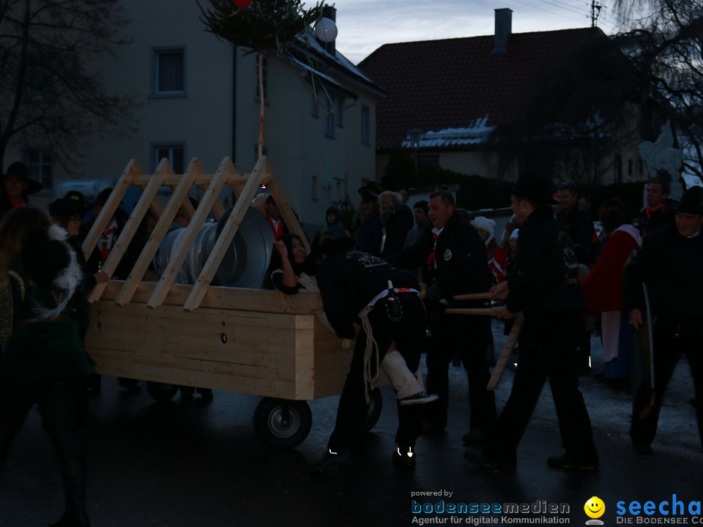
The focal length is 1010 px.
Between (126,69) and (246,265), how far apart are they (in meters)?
25.5

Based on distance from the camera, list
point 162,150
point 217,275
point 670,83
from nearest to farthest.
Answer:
point 217,275
point 670,83
point 162,150

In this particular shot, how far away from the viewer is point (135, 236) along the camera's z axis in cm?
974

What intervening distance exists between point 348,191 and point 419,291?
33210 millimetres

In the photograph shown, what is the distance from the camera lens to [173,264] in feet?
25.2

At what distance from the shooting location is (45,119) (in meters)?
31.2

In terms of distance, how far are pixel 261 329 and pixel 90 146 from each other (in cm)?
2780

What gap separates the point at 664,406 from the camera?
29.4 ft

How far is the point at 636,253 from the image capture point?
717cm

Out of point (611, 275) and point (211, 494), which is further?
point (611, 275)

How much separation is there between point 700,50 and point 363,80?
16.3 metres

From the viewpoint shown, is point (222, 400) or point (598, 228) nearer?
point (222, 400)

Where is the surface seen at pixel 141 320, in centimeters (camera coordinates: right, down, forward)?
(-162, 44, 780)

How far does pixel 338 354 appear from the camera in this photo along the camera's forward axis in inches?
281

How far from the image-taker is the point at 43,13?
1282 inches

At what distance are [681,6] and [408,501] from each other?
75.5 feet

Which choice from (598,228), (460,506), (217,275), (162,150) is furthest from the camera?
(162,150)

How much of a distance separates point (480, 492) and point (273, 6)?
376 cm

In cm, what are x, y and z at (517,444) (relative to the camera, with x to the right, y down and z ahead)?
(110, 120, 669)

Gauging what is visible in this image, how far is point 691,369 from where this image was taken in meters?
6.88

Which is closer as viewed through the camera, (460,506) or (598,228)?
(460,506)

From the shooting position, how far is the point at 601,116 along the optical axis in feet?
97.0

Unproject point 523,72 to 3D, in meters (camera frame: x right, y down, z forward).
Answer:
(8.30, -9.22, 48.60)
